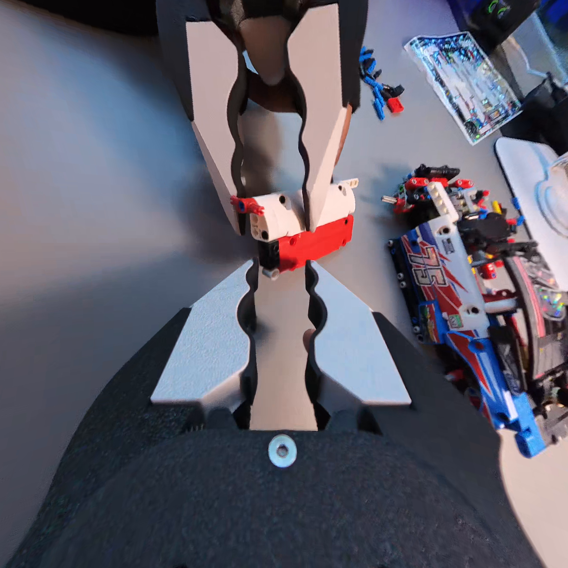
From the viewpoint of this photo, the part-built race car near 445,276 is 188 millimeters away.
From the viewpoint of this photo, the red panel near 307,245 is 163 millimeters away.
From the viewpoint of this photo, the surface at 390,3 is 338 millimeters away.
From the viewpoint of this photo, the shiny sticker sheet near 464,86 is 335 millimeters away.
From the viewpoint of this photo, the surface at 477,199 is 286 millimeters away.
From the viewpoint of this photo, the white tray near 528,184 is 336 millimeters away.
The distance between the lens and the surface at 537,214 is 323 millimeters.
